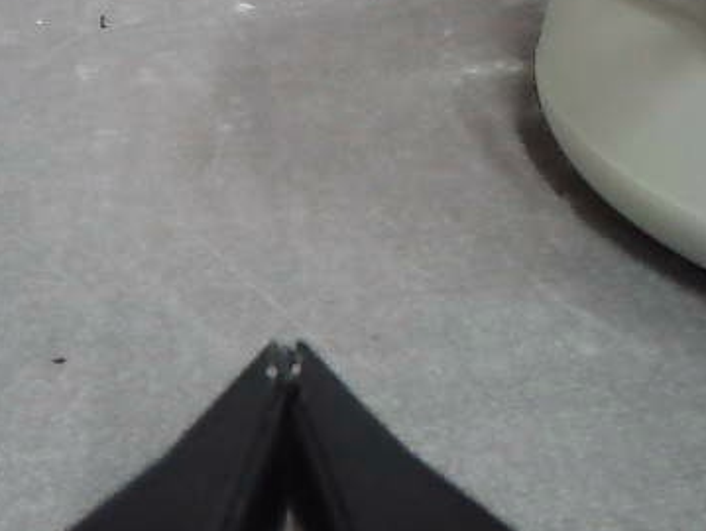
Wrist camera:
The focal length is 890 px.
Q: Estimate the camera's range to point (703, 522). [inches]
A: ~9.7 inches
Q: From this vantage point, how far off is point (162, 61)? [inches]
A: ~16.7 inches
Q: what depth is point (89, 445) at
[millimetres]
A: ~252 millimetres
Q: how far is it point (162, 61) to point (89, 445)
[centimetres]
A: ~23.0 centimetres
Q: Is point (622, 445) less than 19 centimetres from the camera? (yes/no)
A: No
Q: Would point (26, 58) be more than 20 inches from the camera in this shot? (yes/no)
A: No
